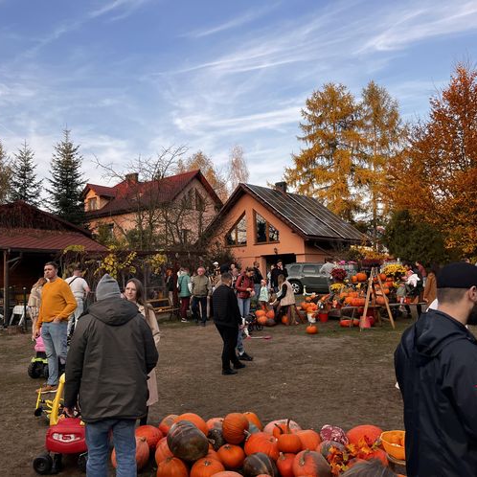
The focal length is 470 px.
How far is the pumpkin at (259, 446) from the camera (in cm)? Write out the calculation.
Edges: (243, 447), (277, 447)
Real size ≈ 30.8 cm
Apparent size = 277 - 243 = 34 px
Depth = focal length × real size / apparent size = 470 × 30.8 / 34 = 425.8 cm
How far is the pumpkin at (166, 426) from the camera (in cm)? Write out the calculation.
Edges: (176, 414), (162, 435)
Real size ≈ 25.9 cm
Apparent size = √((176 - 162)² + (435 - 414)²) = 25 px
Depth = focal length × real size / apparent size = 470 × 25.9 / 25 = 486.9 cm
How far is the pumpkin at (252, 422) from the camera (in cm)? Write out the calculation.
Edges: (250, 411), (256, 431)
Real size ≈ 21.7 cm
Apparent size = √((256 - 250)² + (431 - 411)²) = 21 px
Depth = focal length × real size / apparent size = 470 × 21.7 / 21 = 485.7 cm
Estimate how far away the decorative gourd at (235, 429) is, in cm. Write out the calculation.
Edges: (235, 412), (235, 445)
Real size ≈ 30.6 cm
Apparent size = 445 - 412 = 33 px
Depth = focal length × real size / apparent size = 470 × 30.6 / 33 = 435.8 cm
